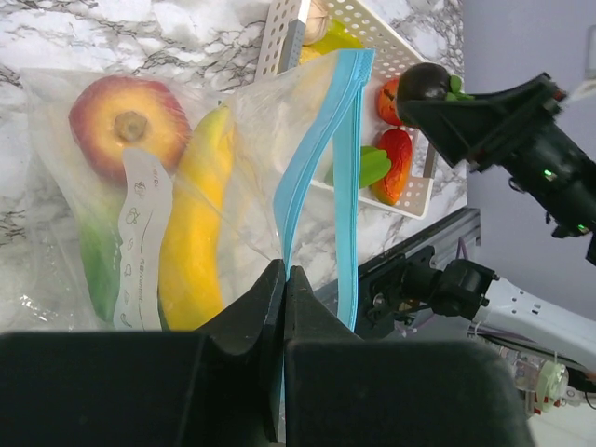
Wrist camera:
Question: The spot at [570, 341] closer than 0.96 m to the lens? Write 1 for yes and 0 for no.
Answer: 1

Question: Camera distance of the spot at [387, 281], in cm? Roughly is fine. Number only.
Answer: 62

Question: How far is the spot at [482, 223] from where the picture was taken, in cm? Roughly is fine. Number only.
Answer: 84

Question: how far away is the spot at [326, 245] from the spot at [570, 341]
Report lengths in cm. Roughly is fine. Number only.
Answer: 34

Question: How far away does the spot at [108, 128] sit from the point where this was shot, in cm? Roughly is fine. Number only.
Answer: 24

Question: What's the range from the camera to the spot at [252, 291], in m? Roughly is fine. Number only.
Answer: 0.11

